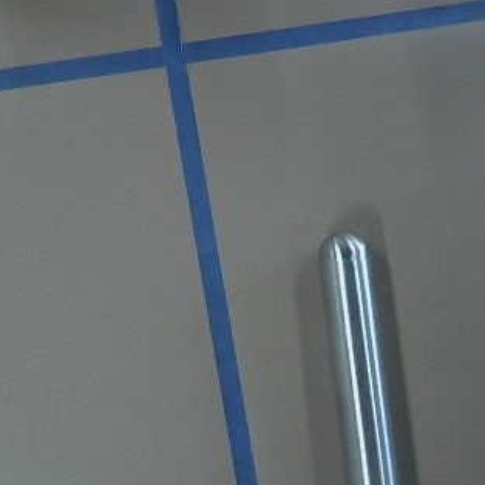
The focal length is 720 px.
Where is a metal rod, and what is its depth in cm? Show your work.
Pixel: (345, 260)
Edges: (339, 424), (388, 418)
Size in the image = sqrt((388 - 339)^2 + (424 - 418)^2) = 49 px
True size: about 2.3 cm
Depth = focal length * true size / size in the image = 720 * 2.3 / 49 = 33.8 cm
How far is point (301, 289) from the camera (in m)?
0.346
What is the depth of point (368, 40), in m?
0.347
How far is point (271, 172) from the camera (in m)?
0.344
